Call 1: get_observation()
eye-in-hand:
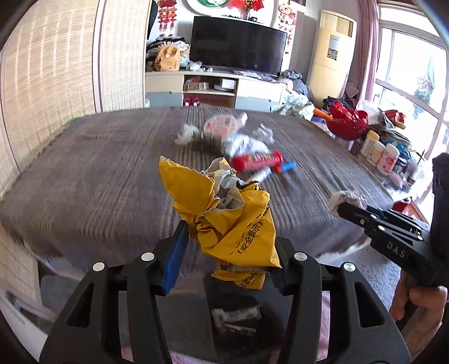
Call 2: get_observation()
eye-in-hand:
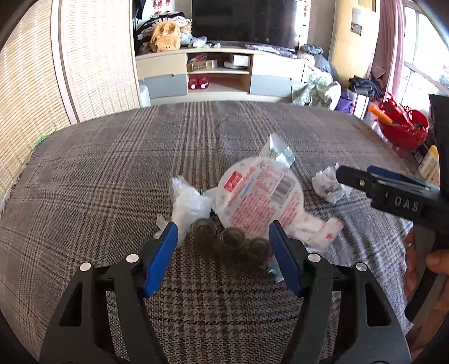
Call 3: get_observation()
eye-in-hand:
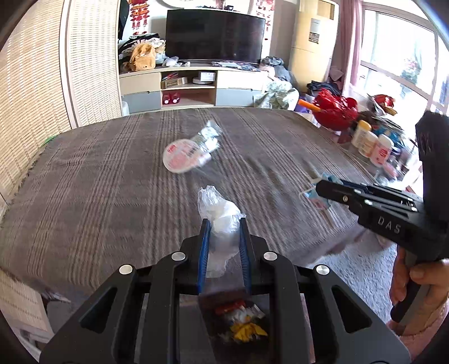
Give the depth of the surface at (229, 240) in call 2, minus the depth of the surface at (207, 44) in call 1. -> -1.300 meters
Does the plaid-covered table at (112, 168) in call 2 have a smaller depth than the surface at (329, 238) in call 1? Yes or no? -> Yes
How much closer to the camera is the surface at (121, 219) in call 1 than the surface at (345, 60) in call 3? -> 1.060 meters
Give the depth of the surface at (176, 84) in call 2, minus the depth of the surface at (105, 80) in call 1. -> 0.612 meters
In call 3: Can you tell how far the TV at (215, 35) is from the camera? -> 1.336 meters
